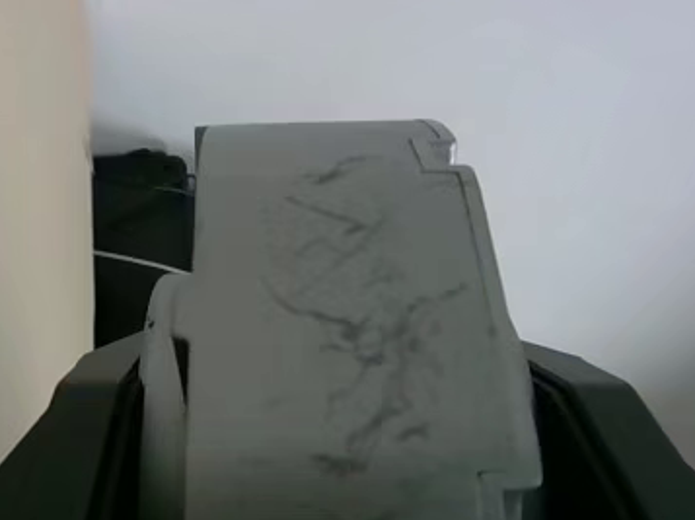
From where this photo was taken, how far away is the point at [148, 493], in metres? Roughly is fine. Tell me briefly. From the viewpoint of this photo, the point at [148, 493] is 0.07 m away.
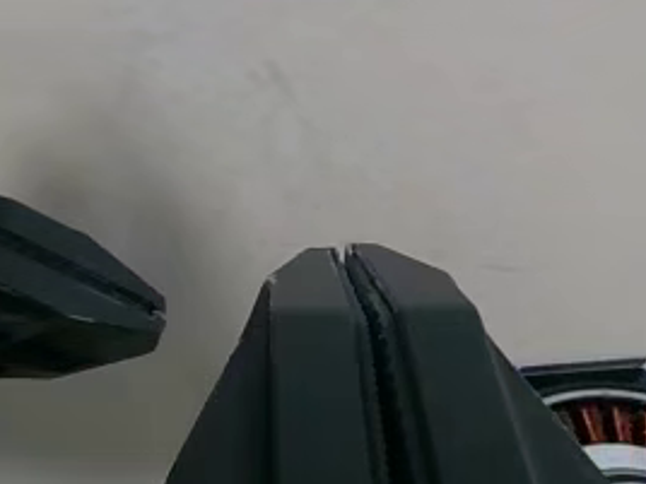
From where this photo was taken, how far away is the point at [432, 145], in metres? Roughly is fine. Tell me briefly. From the viewpoint of this photo, the point at [432, 145] is 0.25 m away.
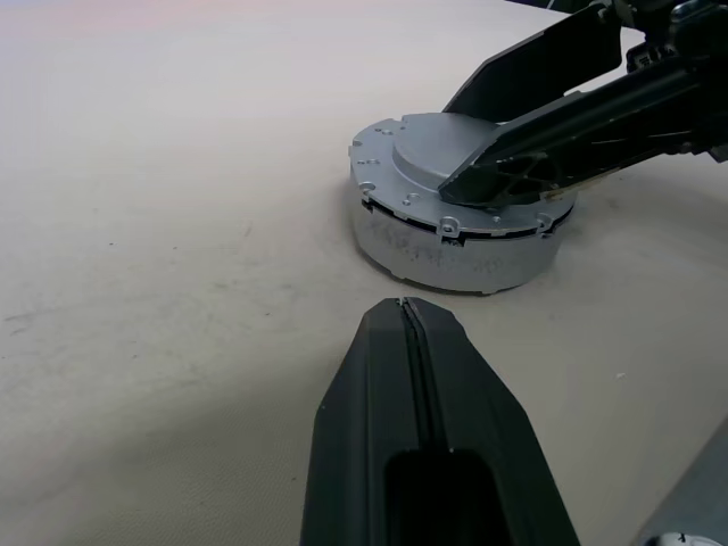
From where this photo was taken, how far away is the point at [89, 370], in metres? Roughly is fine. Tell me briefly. From the viewpoint of this photo, the point at [89, 370] is 0.13 m away.
